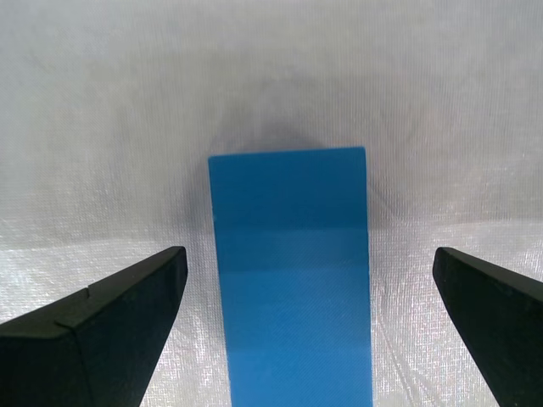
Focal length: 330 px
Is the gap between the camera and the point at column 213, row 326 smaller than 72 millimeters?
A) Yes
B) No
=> B
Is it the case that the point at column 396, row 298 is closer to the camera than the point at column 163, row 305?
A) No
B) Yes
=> A
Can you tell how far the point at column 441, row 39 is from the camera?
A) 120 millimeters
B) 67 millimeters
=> A
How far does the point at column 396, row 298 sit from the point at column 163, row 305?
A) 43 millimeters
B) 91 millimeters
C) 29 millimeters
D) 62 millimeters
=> B
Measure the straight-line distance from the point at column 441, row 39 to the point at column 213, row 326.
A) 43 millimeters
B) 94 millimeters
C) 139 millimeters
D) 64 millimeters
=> C
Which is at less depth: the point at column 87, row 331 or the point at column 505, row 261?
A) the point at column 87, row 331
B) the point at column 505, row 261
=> A
